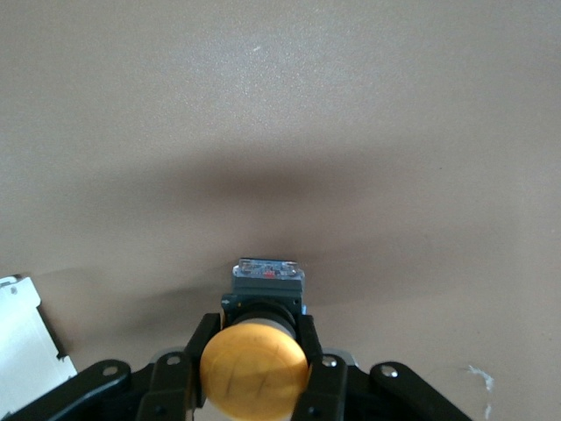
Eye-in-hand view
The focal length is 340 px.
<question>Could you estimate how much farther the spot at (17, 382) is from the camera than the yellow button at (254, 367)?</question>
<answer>4.7 cm</answer>
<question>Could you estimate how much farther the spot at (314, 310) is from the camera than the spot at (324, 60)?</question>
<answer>3.0 cm</answer>
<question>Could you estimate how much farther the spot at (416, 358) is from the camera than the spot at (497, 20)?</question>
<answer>4.1 cm</answer>
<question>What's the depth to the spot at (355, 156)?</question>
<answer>17.7 cm</answer>
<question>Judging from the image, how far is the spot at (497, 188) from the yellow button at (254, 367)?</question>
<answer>15.9 cm</answer>
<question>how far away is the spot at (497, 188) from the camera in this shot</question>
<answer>18.4 cm</answer>
